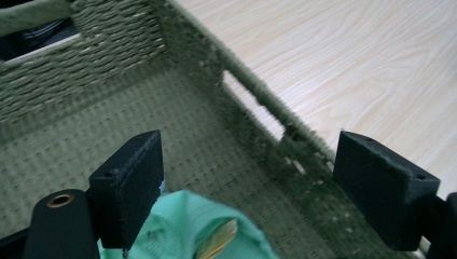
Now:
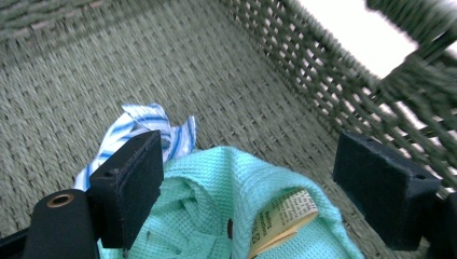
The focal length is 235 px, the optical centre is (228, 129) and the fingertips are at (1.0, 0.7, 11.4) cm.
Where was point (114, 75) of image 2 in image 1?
[107, 136]
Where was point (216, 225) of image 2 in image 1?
[178, 248]
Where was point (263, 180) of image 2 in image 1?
[204, 214]
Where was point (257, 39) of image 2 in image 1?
[215, 104]
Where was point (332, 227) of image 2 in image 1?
[260, 245]
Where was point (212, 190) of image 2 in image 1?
[174, 222]
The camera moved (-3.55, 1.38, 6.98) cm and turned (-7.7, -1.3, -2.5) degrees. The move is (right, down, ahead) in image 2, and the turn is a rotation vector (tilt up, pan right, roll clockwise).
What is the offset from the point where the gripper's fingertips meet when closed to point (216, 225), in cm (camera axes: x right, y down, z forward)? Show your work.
In image 1: (178, 248)
Lens distortion: small
Corrected for the turn = (178, 248) rotated by (7.7, 1.3, 2.5) degrees = (182, 208)
Disparity in x = 182 - 216 = -34 px
Pixels from centre = 182 - 228 = -46 px
Depth = (focal length * move right - pixels from centre * move ahead) / disparity = (235 * (-3.55) - (-46) * 6.98) / (-34) = (-834.25 - (-321.08)) / (-34) = -513.17 / (-34) = 15.1 cm
Right of the camera = (x - centre x) * depth / focal length = (216 - 228) * 15.1 / 235 = -0.8 cm
Down from the camera = (y - centre y) * depth / focal length = (225 - 129) * 15.1 / 235 = 6.2 cm
From the fingertips = (right, down, depth) - fingertips = (-0.8, 6.2, 15.1) - (1.0, 0.7, 11.4) = (-1.8, 5.5, 3.7) cm
Would closing now pinch that exact spot? no
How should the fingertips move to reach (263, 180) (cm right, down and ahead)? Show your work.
In image 1: (204, 214)
Lens distortion: small
Corrected for the turn = (204, 214) rotated by (7.7, 1.3, 2.5) degrees = (207, 179)
Disparity in x = 207 - 263 = -56 px
Pixels from centre = 207 - 228 = -21 px
Depth = (focal length * move right - pixels from centre * move ahead) / disparity = (235 * (-3.55) - (-21) * 6.98) / (-56) = (-834.25 - (-146.58)) / (-56) = -687.67 / (-56) = 12.3 cm
Right of the camera = (x - centre x) * depth / focal length = (263 - 228) * 12.3 / 235 = 1.8 cm
Down from the camera = (y - centre y) * depth / focal length = (180 - 129) * 12.3 / 235 = 2.7 cm
From the fingertips = (right, down, depth) - fingertips = (1.8, 2.7, 12.3) - (1.0, 0.7, 11.4) = (0.8, 2.0, 0.9) cm
Would closing now pinch that exact spot? no
